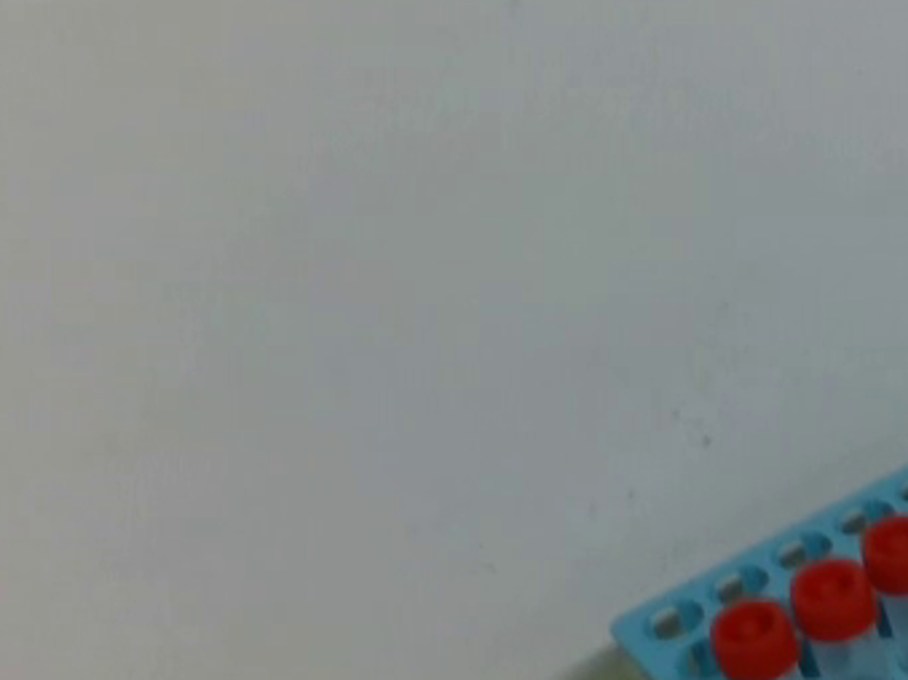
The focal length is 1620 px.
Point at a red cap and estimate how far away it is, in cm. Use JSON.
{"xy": [834, 606], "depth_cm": 59.5}
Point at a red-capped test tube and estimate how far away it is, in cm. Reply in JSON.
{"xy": [756, 649], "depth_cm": 59.0}
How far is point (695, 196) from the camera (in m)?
0.711
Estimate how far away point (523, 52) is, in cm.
66.8
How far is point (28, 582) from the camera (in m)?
0.672
